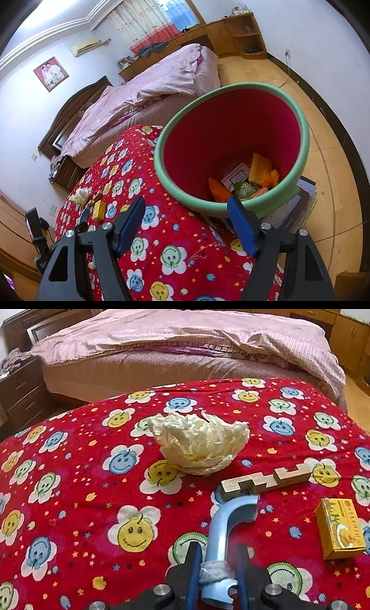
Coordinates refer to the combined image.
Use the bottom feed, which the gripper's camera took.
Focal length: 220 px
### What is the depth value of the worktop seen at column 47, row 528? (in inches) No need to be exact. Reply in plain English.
Seen from the camera, the worktop seen at column 47, row 528 lies at a depth of 6 in.

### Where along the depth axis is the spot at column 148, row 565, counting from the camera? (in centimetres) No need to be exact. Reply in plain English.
The z-distance from the camera to the spot at column 148, row 565 is 12 cm.

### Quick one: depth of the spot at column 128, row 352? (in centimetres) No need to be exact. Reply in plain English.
The distance between the lens and the spot at column 128, row 352 is 92 cm.

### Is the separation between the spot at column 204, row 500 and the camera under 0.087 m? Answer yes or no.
no

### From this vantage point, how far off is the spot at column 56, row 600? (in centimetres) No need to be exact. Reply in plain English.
The camera is separated from the spot at column 56, row 600 by 10 cm.

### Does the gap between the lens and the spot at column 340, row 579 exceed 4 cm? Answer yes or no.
yes

